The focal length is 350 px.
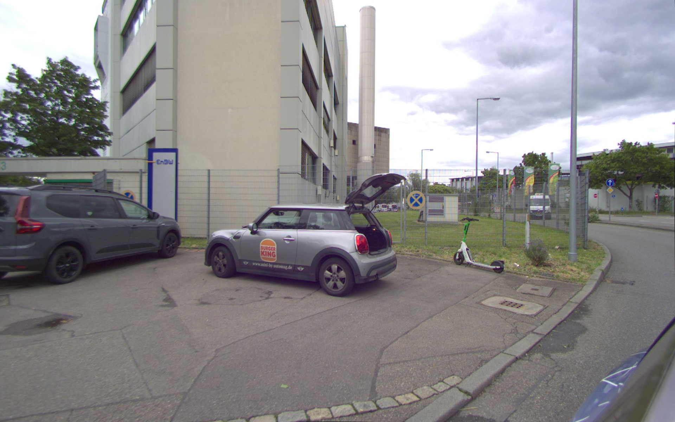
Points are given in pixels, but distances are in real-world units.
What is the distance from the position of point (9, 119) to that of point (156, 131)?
20805 millimetres

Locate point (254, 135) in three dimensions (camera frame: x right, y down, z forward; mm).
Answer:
(-3109, -2743, 13859)

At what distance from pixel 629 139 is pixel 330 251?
65.5 metres

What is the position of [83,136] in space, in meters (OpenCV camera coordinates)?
(-21.94, -5.91, 30.62)

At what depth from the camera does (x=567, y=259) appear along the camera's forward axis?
8532 millimetres

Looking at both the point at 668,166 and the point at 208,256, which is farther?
the point at 668,166

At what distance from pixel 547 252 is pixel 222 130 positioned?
12.0 m

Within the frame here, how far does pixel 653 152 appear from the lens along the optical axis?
4898 centimetres

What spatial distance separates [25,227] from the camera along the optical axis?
5.45 metres

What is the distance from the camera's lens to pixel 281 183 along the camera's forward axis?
1342 cm

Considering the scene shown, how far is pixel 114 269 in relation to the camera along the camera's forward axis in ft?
23.9

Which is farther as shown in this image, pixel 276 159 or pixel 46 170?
pixel 46 170

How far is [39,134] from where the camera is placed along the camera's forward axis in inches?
1081

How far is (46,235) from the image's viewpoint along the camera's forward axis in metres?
5.68

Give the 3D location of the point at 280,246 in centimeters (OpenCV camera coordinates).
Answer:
(-91, 65, 600)

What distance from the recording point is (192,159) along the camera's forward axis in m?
14.1

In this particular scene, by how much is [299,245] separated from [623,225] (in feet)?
80.3

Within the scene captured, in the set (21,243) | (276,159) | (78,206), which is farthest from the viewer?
(276,159)

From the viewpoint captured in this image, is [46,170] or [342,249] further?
[46,170]

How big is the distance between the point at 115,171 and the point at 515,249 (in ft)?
56.6

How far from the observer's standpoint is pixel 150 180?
38.1ft

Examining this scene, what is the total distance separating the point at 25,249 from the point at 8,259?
0.26m

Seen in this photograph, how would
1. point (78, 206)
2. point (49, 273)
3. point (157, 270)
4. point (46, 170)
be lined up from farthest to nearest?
point (46, 170)
point (157, 270)
point (78, 206)
point (49, 273)
